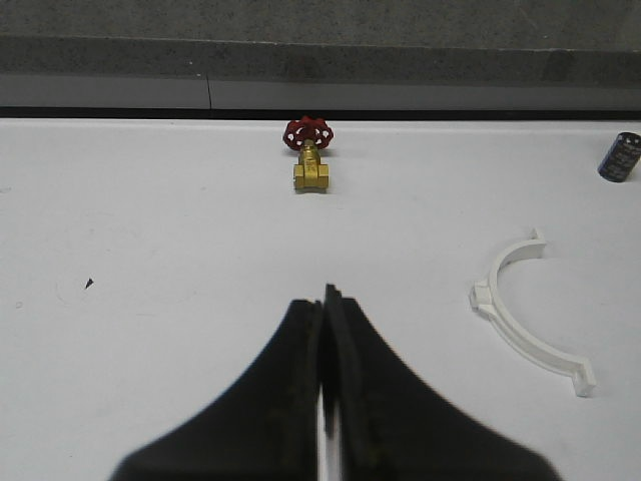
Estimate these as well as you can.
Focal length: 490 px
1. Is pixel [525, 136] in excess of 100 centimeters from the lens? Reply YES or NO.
NO
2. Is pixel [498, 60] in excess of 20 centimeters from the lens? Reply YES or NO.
YES
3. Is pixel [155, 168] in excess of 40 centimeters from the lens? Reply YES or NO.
YES
